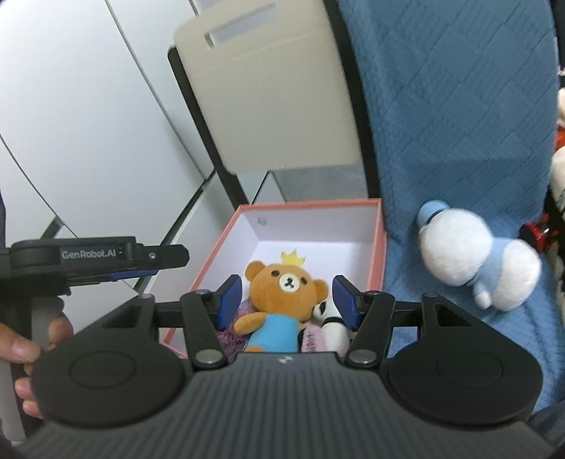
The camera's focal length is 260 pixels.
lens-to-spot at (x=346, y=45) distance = 29.8 cm.
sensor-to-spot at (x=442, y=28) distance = 22.9 cm.
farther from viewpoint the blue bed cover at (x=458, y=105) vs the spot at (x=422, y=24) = The blue bed cover at (x=458, y=105).
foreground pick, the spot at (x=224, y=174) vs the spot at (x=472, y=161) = The spot at (x=472, y=161).
